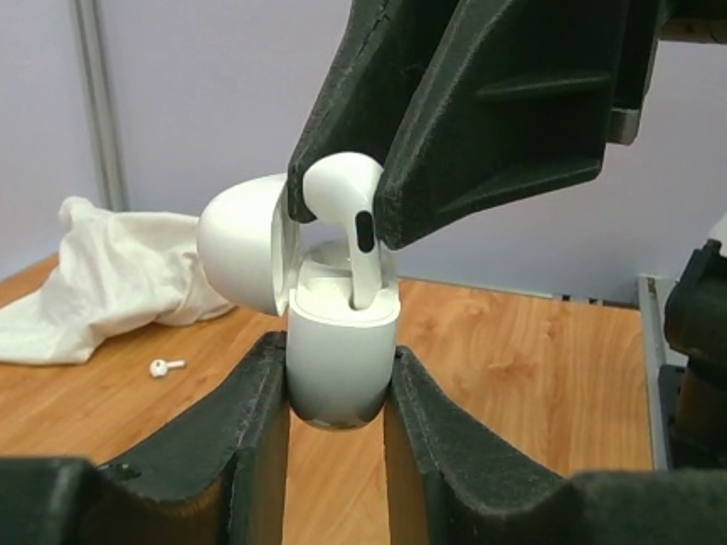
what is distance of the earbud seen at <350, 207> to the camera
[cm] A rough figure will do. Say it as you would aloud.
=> Twelve centimetres.
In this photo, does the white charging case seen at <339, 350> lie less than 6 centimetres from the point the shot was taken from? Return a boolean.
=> False
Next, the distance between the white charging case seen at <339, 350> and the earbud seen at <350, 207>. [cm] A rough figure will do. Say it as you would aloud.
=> Three centimetres.
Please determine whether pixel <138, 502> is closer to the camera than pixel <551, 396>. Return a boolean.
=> True
